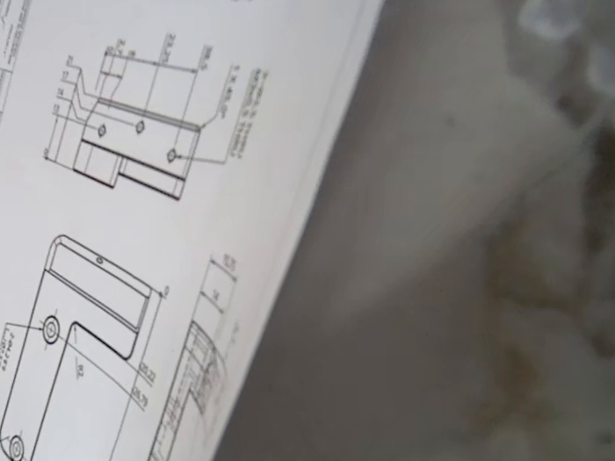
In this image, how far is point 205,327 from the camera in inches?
4.84

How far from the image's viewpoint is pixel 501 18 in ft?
0.350

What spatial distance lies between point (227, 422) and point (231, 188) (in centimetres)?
4.5

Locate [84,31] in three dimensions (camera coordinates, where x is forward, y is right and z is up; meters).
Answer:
(0.155, -0.059, 0.050)

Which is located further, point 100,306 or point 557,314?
point 100,306

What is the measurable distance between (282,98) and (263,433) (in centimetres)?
6.1

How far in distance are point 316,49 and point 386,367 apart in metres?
0.056

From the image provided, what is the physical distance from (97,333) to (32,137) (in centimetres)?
6.1

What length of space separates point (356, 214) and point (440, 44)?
28 mm

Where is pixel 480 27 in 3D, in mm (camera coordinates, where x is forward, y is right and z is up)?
(108, 24, 28)

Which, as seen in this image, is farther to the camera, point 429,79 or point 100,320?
point 100,320

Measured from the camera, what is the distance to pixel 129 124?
0.142 meters

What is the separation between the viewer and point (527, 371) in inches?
3.79

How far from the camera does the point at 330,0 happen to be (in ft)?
0.394

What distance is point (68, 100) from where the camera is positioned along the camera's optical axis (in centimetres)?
15.4

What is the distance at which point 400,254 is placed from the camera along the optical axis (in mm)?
107

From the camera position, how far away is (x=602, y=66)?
0.100m

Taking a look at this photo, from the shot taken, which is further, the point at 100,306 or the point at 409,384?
the point at 100,306

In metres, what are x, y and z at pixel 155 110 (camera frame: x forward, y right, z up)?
(0.138, -0.036, 0.026)

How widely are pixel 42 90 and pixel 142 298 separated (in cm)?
7.1

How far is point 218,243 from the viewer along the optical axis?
12.4 centimetres
